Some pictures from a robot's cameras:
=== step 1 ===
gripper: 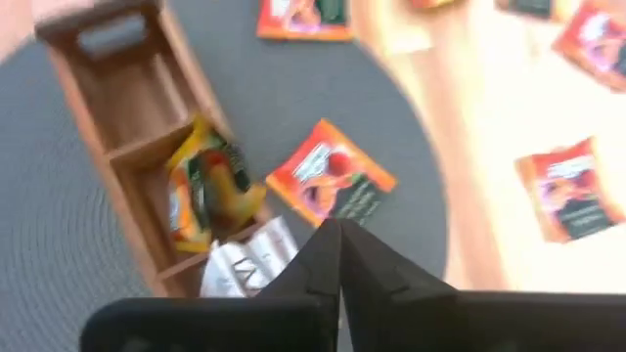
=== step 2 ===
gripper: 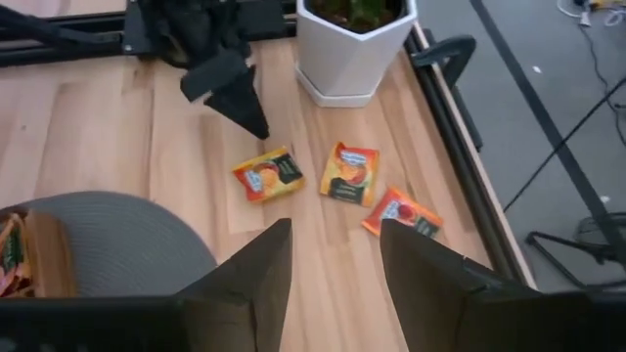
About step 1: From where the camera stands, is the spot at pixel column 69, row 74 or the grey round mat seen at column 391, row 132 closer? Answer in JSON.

{"answer": "spot at pixel column 69, row 74"}

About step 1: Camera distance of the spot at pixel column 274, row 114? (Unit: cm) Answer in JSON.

{"answer_cm": 24.8}

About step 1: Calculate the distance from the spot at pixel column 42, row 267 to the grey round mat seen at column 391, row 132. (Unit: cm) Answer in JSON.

{"answer_cm": 27.1}

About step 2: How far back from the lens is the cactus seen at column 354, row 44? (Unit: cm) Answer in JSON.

{"answer_cm": 33.2}

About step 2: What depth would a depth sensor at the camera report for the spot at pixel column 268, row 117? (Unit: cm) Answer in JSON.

{"answer_cm": 44.1}

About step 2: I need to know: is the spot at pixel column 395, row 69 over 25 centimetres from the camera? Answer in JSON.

{"answer": true}

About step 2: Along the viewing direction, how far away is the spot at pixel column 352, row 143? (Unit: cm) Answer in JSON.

{"answer_cm": 42.6}

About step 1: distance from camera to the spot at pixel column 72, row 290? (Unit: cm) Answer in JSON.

{"answer_cm": 21.5}

